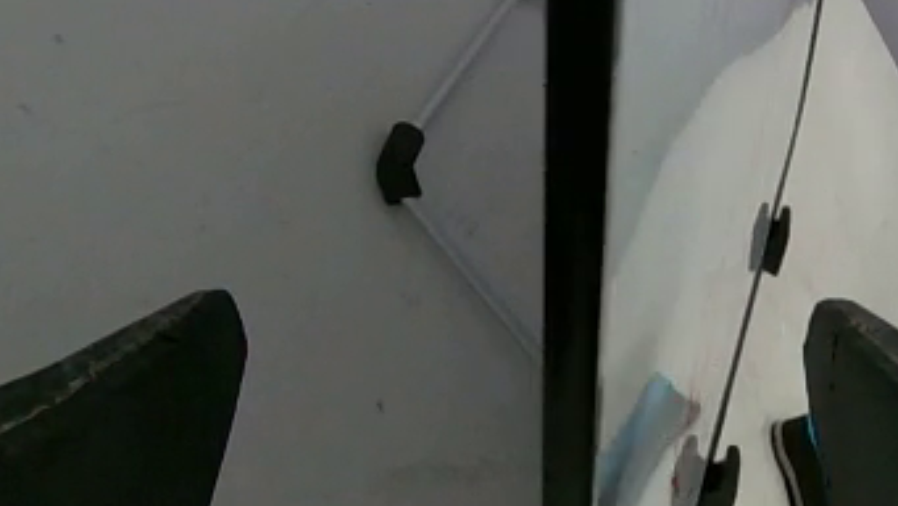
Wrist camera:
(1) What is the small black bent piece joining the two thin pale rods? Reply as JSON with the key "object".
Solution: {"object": "elbow-shaped connector"}
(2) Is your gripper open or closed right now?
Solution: My gripper is open.
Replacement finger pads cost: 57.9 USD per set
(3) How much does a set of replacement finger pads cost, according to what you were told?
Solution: A set of replacement finger pads costs 57.9 USD.
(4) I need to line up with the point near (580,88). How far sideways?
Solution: I'd say 0.8 cm right.
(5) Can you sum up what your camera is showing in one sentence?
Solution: Two dark gripper fingers frame a dull grey surface with a thin pale rod bent at a black joint, a black vertical bar, and a brighter whitish surface crossed by a thin dark line.
